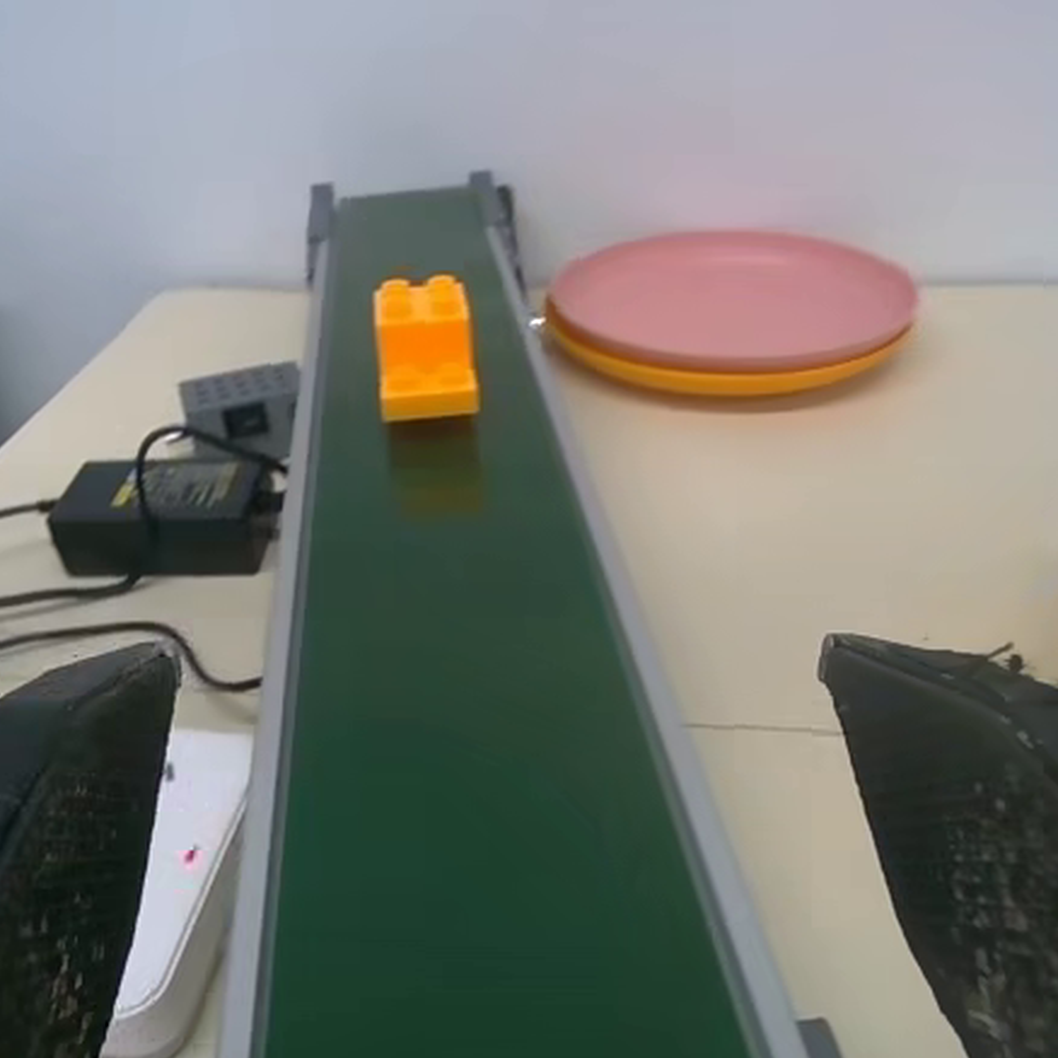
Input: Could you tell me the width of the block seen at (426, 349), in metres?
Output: 0.037 metres
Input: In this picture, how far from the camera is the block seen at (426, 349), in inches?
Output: 13.8 inches
